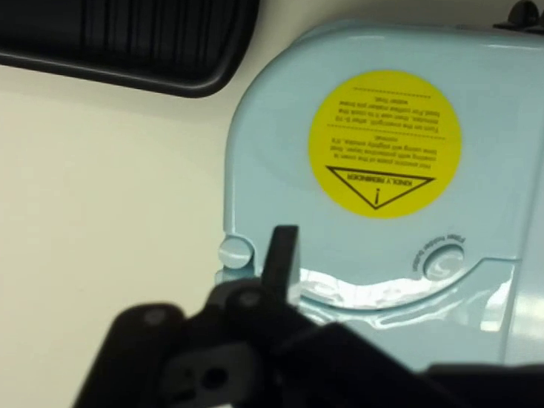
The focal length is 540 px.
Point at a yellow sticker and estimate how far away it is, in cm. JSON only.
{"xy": [383, 142], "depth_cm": 23.2}
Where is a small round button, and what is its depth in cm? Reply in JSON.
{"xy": [446, 264], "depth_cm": 24.8}
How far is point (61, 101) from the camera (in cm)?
44.3
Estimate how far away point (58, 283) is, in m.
0.49
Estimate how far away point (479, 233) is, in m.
0.24
